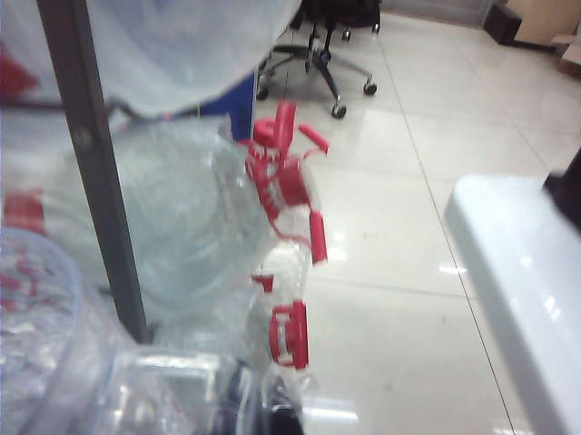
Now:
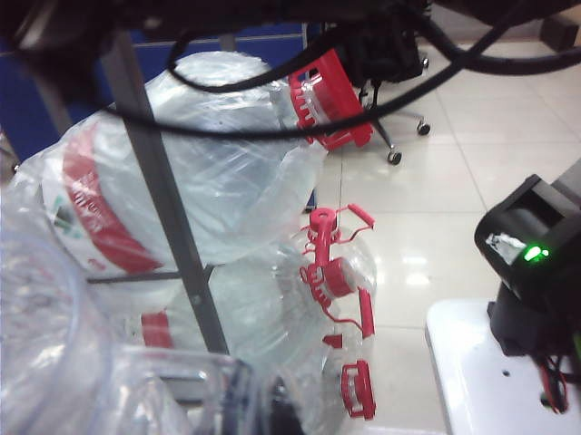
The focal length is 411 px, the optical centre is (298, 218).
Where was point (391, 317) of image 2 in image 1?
[322, 270]
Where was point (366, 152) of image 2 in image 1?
[310, 101]
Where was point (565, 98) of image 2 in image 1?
[503, 85]
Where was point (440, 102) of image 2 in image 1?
[388, 67]
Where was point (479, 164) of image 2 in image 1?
[421, 132]
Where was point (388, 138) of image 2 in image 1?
[335, 89]
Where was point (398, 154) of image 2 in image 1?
[343, 108]
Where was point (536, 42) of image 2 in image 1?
[480, 29]
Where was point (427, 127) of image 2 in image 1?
[373, 87]
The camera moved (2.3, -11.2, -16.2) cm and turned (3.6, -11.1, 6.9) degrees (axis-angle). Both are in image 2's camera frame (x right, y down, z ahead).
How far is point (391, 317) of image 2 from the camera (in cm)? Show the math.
In image 1: (322, 270)
Lens distortion: small
With the camera's turn undone = (322, 270) rotated by (-3.6, 11.1, -6.9) degrees = (412, 290)
Shift in y = 290 - 317 = -27 px
Pixels from centre = 290 - 218 = 72 px
Depth = (focal length * move down - pixels from centre * move ahead) / shift = (411 * (-11.2) - 72 * (-16.2)) / (-27) = (-4603.2 - (-1166.4)) / (-27) = -3436.8 / (-27) = 127.3 cm
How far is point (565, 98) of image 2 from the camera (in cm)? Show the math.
In image 1: (503, 85)
Lens distortion: small
With the camera's turn undone = (503, 85) rotated by (-3.6, 11.1, -6.9) degrees = (589, 68)
Shift in y = 68 - 98 = -30 px
Pixels from centre = 68 - 218 = -150 px
Depth = (focal length * move down - pixels from centre * move ahead) / shift = (411 * (-11.2) - (-150) * (-16.2)) / (-30) = (-4603.2 - 2430) / (-30) = -7033.2 / (-30) = 234.4 cm
